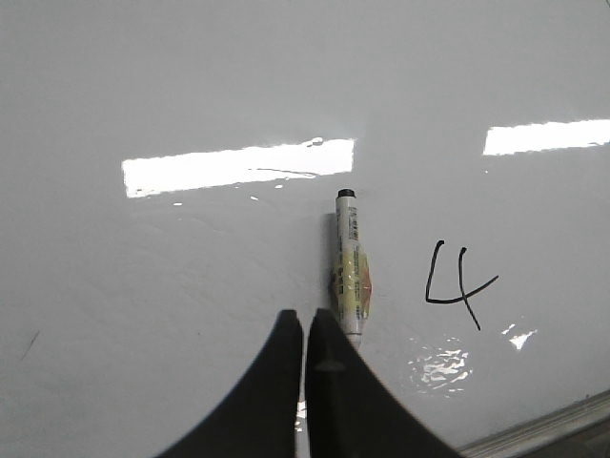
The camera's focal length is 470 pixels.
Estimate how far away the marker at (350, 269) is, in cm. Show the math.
Physical span ≈ 2.4 cm
Endpoints: (334, 269), (368, 269)
Apparent span = 368 - 334 = 34 px
Distance = focal length × physical span / apparent span = 470 × 2.4 / 34 = 33.2 cm
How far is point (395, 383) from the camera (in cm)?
31.3
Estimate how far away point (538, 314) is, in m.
0.37
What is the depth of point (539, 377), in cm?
34.6
